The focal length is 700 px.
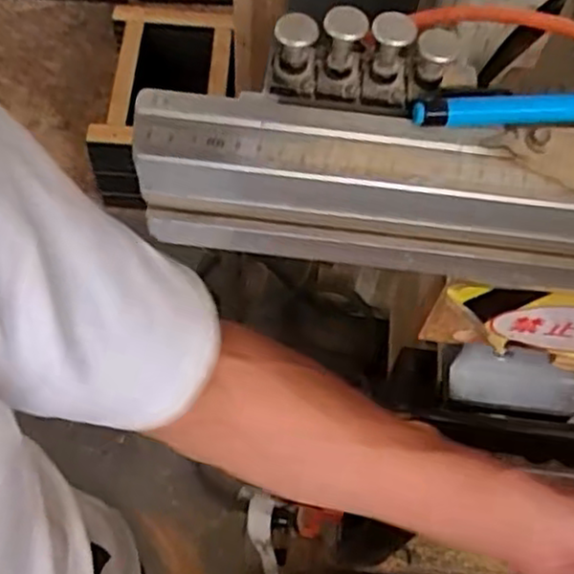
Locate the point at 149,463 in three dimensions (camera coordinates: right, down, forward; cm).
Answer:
(-29.5, 37.9, 148.7)

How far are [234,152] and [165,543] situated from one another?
126.9cm

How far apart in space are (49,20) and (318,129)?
112.6 centimetres

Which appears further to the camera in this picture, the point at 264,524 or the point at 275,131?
the point at 264,524

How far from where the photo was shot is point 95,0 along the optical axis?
1.236 meters

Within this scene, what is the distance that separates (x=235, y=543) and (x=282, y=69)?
1.268 m

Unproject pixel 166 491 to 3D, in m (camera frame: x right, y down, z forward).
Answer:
(-0.253, 0.431, 1.458)

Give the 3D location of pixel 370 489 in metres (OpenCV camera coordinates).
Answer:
(0.052, 0.126, 0.430)

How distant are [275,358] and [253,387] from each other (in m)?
0.026

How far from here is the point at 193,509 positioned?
1446 millimetres

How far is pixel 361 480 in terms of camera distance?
428mm

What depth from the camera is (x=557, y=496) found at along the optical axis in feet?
1.439

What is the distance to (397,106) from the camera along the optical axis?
32.8 cm

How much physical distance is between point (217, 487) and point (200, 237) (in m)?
1.231

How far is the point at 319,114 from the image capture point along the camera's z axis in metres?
0.322

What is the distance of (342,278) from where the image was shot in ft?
5.748

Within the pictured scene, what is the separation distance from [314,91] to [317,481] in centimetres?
23.6

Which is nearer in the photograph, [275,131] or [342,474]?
[275,131]

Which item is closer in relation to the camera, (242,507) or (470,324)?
(470,324)

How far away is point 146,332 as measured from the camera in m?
0.342

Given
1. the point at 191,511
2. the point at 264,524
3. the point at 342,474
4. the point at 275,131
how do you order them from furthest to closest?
the point at 191,511
the point at 264,524
the point at 342,474
the point at 275,131

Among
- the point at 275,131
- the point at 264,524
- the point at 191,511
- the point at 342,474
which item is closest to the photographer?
the point at 275,131

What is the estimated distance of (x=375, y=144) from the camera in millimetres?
320
